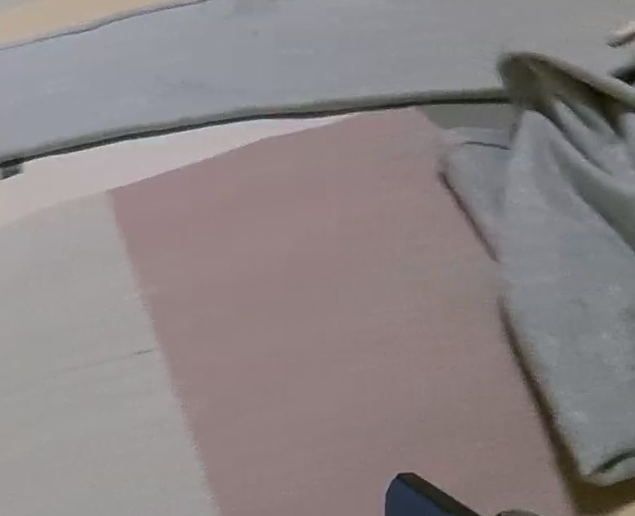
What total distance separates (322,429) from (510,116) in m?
0.214

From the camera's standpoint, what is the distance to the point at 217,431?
194 millimetres

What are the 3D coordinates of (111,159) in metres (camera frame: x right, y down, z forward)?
(-0.109, -0.055, 0.314)

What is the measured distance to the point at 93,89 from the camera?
1.205 feet

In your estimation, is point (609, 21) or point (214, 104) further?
point (609, 21)

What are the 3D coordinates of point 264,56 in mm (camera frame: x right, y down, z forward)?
(-30, -130, 380)

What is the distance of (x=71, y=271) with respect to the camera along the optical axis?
0.251 m

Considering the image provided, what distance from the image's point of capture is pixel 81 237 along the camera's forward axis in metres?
0.267

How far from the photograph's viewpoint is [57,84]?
1.240 ft

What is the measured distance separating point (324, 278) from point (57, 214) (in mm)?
139

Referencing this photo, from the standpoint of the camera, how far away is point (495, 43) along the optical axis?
1.257 feet

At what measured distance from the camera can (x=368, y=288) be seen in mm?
237

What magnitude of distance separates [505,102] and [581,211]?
0.418 ft

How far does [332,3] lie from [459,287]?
289 millimetres

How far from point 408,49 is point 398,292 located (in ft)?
0.679

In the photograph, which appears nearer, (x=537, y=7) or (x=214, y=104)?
(x=214, y=104)

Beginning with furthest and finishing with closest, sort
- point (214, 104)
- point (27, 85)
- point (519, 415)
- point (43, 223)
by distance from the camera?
point (27, 85) > point (214, 104) > point (43, 223) > point (519, 415)

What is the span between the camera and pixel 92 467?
0.602ft

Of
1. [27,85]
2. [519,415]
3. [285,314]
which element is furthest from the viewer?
[27,85]

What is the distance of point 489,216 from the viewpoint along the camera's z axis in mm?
258

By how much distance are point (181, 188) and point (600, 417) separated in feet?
0.692

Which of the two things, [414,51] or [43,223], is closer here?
[43,223]

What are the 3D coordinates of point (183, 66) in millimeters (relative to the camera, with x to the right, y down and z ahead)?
(-82, -125, 377)
